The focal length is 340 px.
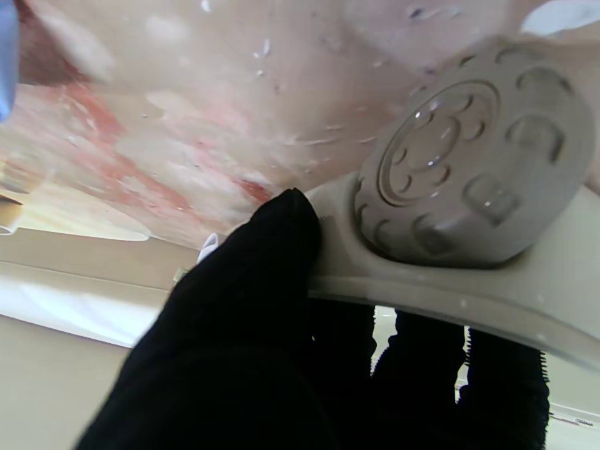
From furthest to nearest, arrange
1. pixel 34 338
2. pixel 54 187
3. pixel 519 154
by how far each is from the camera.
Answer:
pixel 34 338 → pixel 54 187 → pixel 519 154

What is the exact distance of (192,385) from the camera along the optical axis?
0.053 m

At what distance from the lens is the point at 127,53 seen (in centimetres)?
14.0

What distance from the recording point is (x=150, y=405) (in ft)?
0.167

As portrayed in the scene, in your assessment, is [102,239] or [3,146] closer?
[3,146]

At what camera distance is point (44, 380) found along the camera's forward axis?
0.444 m

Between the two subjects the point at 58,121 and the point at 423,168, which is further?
the point at 58,121

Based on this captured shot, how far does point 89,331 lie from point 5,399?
0.425ft

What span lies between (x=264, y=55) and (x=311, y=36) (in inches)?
0.80

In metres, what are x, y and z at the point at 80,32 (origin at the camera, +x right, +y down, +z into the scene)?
(-0.088, -0.077, 0.137)

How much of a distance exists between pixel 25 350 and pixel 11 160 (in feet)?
0.930

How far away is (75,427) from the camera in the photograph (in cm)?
40.9

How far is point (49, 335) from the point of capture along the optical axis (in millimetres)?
475

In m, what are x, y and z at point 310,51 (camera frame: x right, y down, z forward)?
(0.003, -0.055, 0.109)

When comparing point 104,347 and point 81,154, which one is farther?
point 104,347

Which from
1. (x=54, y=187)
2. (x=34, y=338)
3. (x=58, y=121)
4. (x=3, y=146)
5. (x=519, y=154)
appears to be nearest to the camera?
(x=519, y=154)

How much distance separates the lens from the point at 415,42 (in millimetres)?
96

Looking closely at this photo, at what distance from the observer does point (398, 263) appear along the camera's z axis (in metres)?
0.092

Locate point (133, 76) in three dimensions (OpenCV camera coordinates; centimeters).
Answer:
(-7.4, -6.6, 15.2)

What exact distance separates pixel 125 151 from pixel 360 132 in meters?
0.170

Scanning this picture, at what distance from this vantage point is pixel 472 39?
89 millimetres

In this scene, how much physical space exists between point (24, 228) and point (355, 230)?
67.8cm
